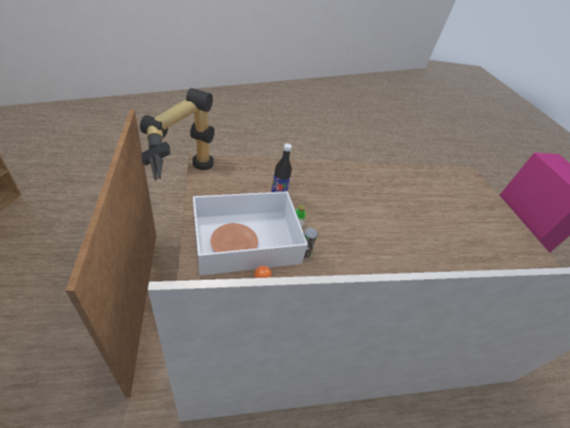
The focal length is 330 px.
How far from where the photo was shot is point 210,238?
1.32 meters

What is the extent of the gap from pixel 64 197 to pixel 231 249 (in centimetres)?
158.7

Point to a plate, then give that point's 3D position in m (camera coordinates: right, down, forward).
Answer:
(233, 238), at (-0.210, 0.101, 1.358)

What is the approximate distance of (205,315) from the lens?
0.82 meters

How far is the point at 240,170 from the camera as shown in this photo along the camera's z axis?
1.69m

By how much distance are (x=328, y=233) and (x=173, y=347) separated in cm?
80.3

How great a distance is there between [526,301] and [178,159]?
2.45 metres

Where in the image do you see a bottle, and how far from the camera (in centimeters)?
[282, 172], 142.4 centimeters

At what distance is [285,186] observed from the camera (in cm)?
148.7

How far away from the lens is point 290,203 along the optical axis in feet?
4.58

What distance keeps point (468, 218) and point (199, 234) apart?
1.35m

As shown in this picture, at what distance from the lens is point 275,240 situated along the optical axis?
1392 mm

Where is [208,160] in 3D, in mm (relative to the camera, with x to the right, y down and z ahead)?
(-379, -264, 1647)

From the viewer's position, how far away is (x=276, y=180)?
146.5 centimetres

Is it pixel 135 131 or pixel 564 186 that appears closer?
pixel 135 131

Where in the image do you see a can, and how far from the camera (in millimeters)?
(310, 240), 1271 millimeters

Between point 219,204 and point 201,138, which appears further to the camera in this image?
point 201,138

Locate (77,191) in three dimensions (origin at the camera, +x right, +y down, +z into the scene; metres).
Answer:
(-1.440, -0.157, 2.288)

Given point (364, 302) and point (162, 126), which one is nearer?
point (364, 302)

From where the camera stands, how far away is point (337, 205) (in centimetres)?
161.7
